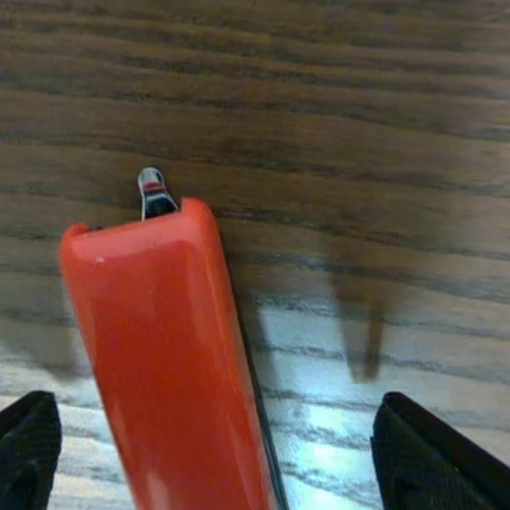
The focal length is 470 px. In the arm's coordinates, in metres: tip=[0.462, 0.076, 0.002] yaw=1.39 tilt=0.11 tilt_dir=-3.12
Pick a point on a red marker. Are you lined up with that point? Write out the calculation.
Red marker: at (166, 351)
Spot straight below the gripper: (207, 417)
Offset right in the image ≈ -0.005 m
Offset up in the image ≈ 0.024 m
Image right, in the arm's axes = (cos(yaw), sin(yaw)) = (cos(1.39), sin(1.39)) = (0.180, 0.984)
Image up, in the arm's axes = (-sin(yaw), cos(yaw)) = (-0.984, 0.180)
Move = offset right × image right + offset up × image up = -0.005 × (0.180, 0.984) + 0.024 × (-0.984, 0.180) = (-0.025, -0.001) m
Goal = tip + move = (0.462, 0.076) + (-0.025, -0.001) = (0.437, 0.075) m
Length of the move = √((-0.025)² + (-0.001)²) = 0.025 m
Lined up (within 0.02 m)? 0.025 ≥ 0.02, so no
